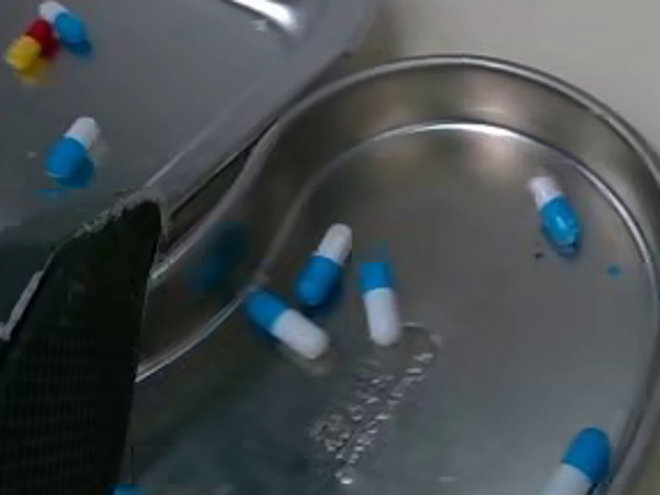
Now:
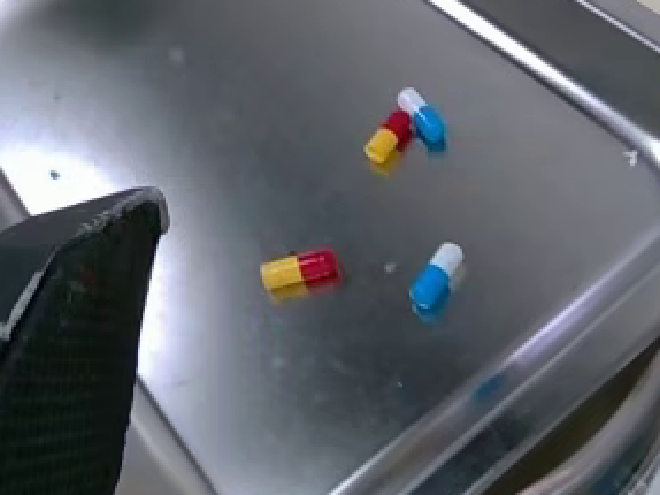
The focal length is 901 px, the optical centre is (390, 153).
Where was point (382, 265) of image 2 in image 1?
[26, 153]
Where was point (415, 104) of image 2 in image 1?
[54, 12]
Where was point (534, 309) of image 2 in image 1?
[166, 159]
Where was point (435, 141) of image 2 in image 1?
[77, 42]
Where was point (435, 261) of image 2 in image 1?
[70, 134]
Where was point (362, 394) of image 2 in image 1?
hidden
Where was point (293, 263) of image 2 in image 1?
out of view
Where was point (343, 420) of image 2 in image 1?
out of view
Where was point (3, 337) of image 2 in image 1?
on the gripper
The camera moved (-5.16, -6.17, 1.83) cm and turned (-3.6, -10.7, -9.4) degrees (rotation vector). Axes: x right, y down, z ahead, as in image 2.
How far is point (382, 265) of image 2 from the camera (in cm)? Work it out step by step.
Match in image 1: (26, 153)
Lens distortion: small
With the camera's turn undone = (26, 153) rotated by (3.6, 10.7, 9.4) degrees = (217, 55)
Shift in y = 55 - 265 = -210 px
Pixels from centre = 55 - 153 = -98 px
Depth = (focal length * move down - pixels from centre * move ahead) / shift = (901 * (-6.17) - (-98) * 1.83) / (-210) = (-5559.17 - (-179.34)) / (-210) = -5379.83 / (-210) = 25.6 cm
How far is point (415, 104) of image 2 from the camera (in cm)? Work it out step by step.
Match in image 1: (54, 12)
Lens distortion: small
With the camera's turn undone = (54, 12) rotated by (3.6, 10.7, 9.4) degrees = (262, -76)
Shift in y = -76 - 104 = -180 px
Pixels from centre = -76 - 153 = -229 px
Depth = (focal length * move down - pixels from centre * move ahead) / shift = (901 * (-6.17) - (-229) * 1.83) / (-180) = (-5559.17 - (-419.07)) / (-180) = -5140.1 / (-180) = 28.6 cm
